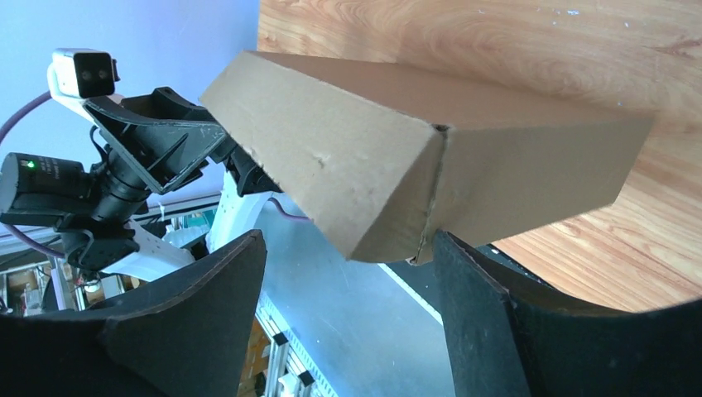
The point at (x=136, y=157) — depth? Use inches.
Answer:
12.2 inches
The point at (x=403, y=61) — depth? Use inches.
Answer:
15.9 inches
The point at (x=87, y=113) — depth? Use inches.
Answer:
12.8 inches
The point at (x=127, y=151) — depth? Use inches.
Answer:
12.2 inches
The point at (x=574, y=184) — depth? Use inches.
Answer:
8.3 inches
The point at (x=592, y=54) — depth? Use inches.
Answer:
10.4 inches
